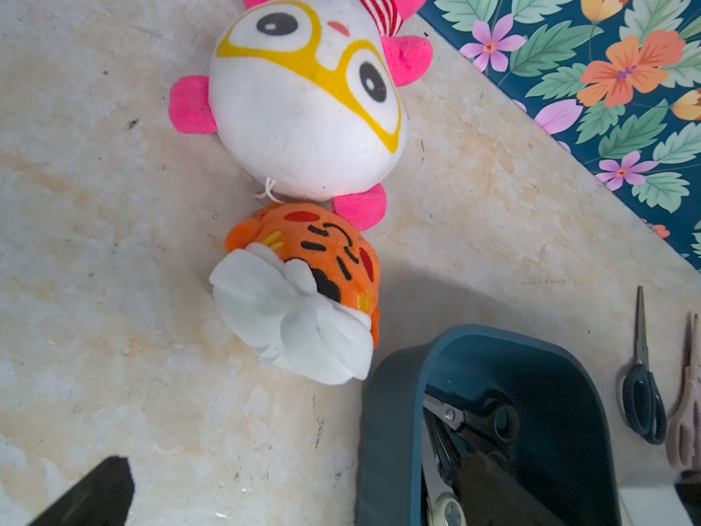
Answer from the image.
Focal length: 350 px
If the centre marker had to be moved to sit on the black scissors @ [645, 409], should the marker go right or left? Right
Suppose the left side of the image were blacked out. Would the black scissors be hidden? No
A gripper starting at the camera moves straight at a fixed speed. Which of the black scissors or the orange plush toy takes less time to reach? The orange plush toy
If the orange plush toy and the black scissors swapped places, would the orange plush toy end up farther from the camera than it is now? Yes
